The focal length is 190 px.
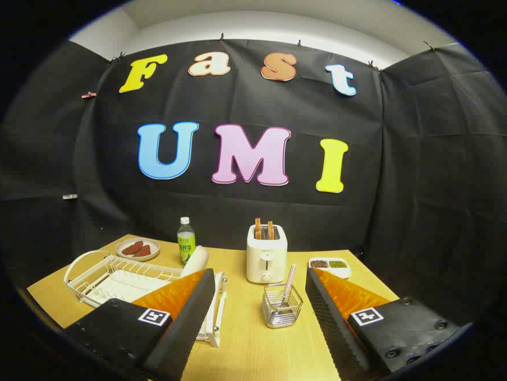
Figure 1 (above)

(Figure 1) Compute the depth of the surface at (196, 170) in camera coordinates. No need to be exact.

around 0.83 m

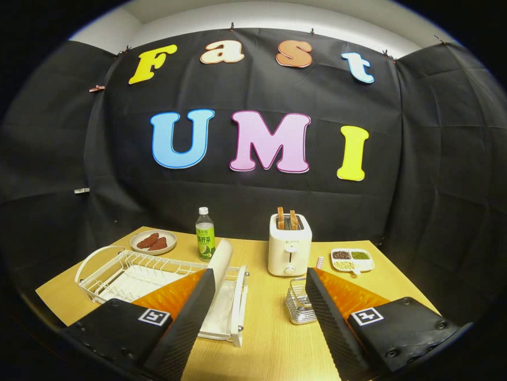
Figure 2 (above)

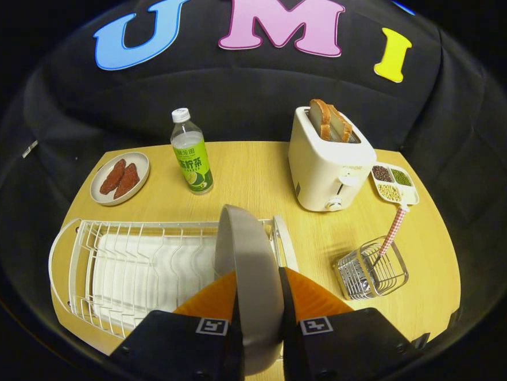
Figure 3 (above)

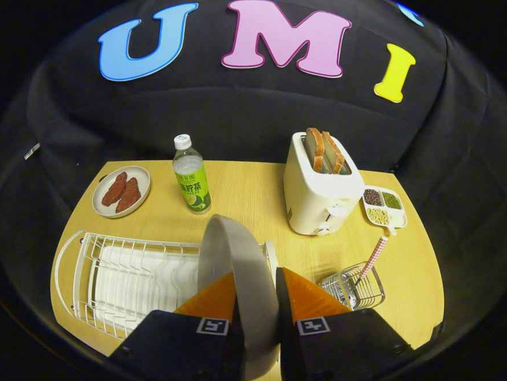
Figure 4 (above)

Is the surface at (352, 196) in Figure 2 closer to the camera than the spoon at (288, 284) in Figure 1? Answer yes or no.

no

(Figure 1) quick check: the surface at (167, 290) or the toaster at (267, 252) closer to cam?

the surface at (167, 290)

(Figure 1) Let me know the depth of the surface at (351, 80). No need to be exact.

around 0.88 m

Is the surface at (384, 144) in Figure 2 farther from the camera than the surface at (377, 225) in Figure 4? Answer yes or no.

yes

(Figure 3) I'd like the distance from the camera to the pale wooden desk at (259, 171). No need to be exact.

around 0.45 m

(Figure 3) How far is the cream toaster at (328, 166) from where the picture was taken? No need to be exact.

around 0.27 m

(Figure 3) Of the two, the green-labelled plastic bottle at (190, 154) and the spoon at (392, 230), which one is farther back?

the green-labelled plastic bottle

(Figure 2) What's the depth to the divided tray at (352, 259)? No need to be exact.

around 0.54 m

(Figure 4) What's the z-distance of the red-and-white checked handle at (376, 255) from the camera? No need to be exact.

around 0.23 m

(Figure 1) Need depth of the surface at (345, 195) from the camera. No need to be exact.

around 0.91 m

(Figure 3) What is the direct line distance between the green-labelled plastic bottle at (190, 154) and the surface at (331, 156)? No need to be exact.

around 0.23 m

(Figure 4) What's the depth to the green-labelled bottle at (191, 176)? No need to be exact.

around 0.34 m

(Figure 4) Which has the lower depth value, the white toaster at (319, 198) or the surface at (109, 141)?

the white toaster at (319, 198)

